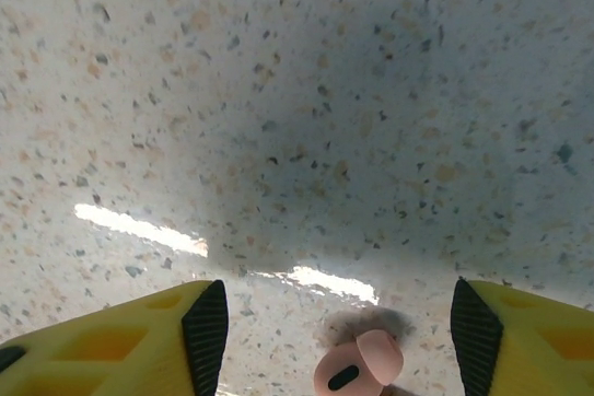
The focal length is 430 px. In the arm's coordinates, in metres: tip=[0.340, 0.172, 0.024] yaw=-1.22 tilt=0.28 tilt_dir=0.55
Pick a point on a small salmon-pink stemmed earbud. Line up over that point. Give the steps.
Small salmon-pink stemmed earbud: at (356, 370)
Going straight down, the gripper lands at: (341, 269)
Gap right in the picture ≈ 0.003 m
Gap up in the picture ≈ -0.021 m
Picture right, in the arm's axes = (cos(yaw), sin(yaw)) = (cos(-1.22), sin(-1.22)) = (0.344, -0.939)
Picture up, in the arm's axes = (-sin(yaw), cos(yaw)) = (0.939, 0.344)
Move = gap right × picture right + gap up × picture up = 0.003 × (0.344, -0.939) + (-0.021) × (0.939, 0.344) = (-0.019, -0.010) m
New position = tip + move = (0.340, 0.172) + (-0.019, -0.010) = (0.321, 0.162) m
Length of the move = √((-0.019)² + (-0.010)²) = 0.021 m
Already lined up (within 0.02 m)? 0.021 ≥ 0.02, so no
